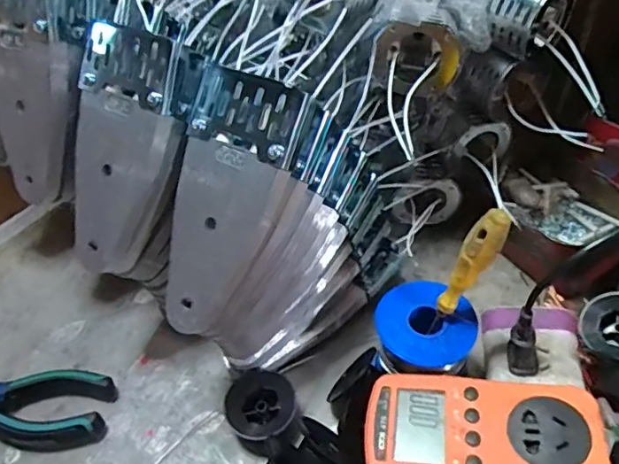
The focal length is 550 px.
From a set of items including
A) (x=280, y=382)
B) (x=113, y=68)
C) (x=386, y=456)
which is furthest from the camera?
(x=280, y=382)

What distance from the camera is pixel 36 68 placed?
1.174 feet

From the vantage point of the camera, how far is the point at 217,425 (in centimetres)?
38.8

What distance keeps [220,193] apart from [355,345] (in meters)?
0.170

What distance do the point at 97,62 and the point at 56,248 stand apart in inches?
9.07

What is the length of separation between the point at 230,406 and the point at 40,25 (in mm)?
274

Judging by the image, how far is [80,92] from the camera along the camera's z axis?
0.361m

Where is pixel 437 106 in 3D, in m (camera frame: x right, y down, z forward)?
(0.101, -0.099, 0.432)

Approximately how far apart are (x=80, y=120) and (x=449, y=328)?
28.1 cm

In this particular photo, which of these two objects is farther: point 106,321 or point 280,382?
point 106,321

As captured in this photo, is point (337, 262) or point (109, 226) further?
point (337, 262)

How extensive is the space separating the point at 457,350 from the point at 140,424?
228mm

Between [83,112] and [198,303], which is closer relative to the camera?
[198,303]

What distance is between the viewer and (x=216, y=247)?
0.327 m

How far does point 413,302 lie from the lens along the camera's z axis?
372 millimetres

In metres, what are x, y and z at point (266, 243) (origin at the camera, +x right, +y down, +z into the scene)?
(-0.026, 0.007, 0.328)

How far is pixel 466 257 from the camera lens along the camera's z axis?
320mm

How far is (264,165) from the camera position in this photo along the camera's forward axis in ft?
1.012

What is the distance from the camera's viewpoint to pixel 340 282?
41.5 cm

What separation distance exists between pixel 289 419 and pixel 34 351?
0.724 ft

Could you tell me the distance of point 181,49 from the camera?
1.071 ft

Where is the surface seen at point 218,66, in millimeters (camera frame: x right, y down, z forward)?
(-55, -99, 330)

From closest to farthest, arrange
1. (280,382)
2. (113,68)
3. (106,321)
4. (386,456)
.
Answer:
1. (386,456)
2. (113,68)
3. (280,382)
4. (106,321)
